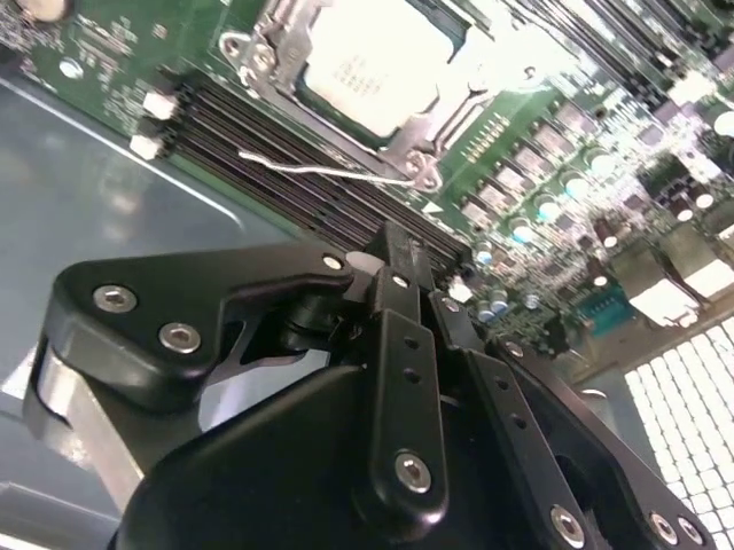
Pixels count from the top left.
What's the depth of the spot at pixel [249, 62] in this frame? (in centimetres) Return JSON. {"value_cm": 17.1}
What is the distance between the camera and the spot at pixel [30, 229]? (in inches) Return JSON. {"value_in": 6.1}
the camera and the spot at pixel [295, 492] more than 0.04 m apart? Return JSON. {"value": true}
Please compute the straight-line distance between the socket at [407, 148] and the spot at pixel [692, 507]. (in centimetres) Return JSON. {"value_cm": 16.7}
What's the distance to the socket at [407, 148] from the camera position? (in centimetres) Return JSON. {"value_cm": 18.2}
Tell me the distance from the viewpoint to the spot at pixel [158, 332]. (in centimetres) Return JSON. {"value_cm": 6.9}
